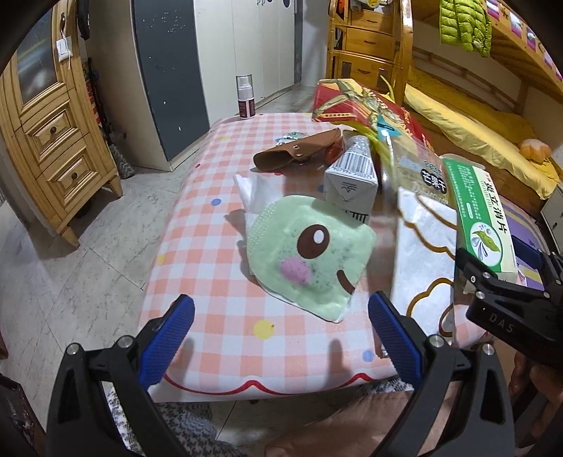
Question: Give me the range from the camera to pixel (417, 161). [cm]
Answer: About 16.6 centimeters from the camera.

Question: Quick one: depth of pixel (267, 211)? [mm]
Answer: Estimated at 162 millimeters.

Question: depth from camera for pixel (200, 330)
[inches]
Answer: The depth is 5.5 inches.

